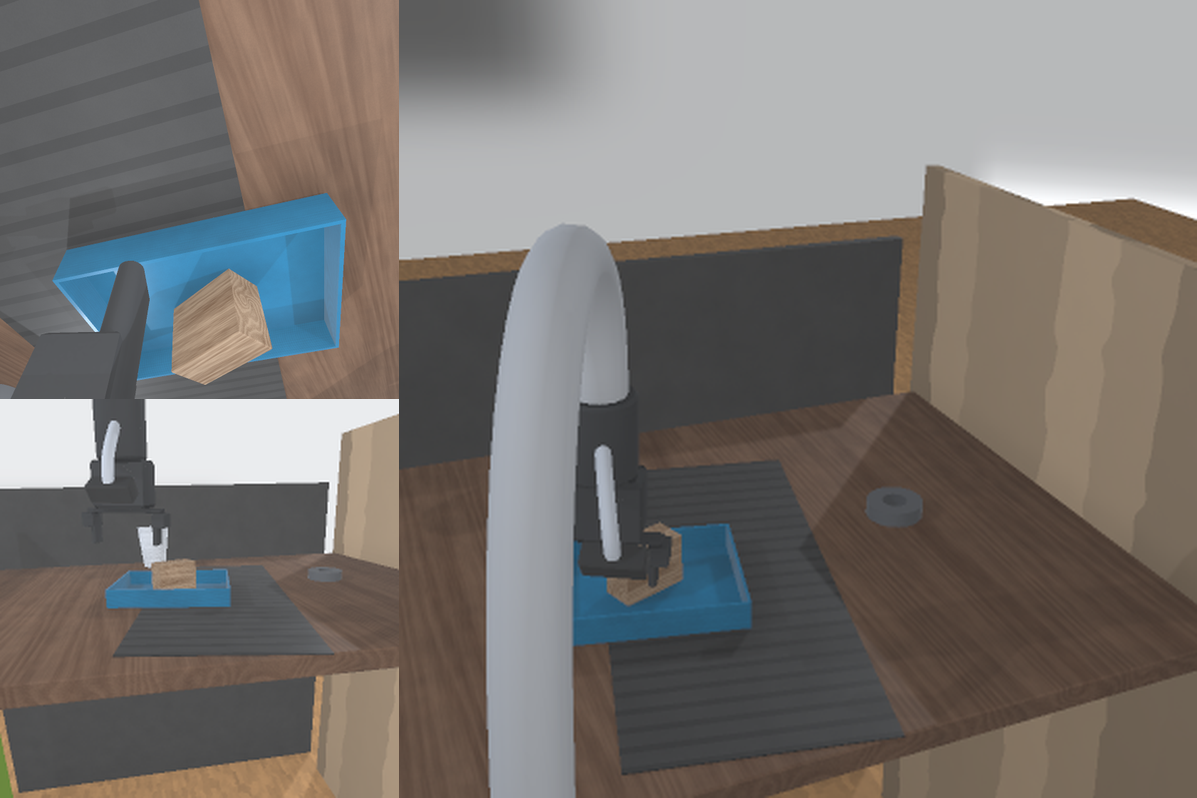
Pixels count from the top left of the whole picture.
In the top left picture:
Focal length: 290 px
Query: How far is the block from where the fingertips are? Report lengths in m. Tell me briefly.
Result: Estimated at 0.149 m.
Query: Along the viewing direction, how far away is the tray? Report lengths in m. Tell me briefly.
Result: 0.253 m or so.
